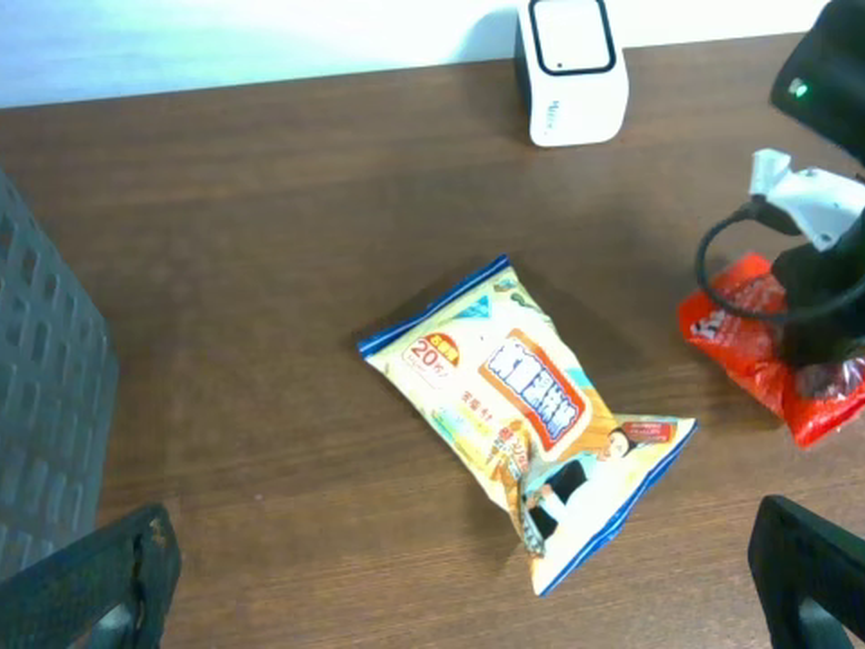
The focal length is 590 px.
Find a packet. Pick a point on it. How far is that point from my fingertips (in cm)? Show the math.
Where the fingertips would meet: at (462, 533), depth ~ 9.5 cm
Packet: at (564, 460), depth ~ 36.2 cm
Forward = object depth - fingertip depth = 36.2 - 9.5 = 26.7 cm
Right of the fingertips ~ 6.1 cm
Down from the fingertips ~ 4.9 cm
Straight-line distance = sqrt(forward**2 + right**2 + down**2) = sqrt(26.7**2 + 6.1**2 + 4.9**2) = 27.8 cm
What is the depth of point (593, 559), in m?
0.383
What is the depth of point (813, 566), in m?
0.078
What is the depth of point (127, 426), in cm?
41.5
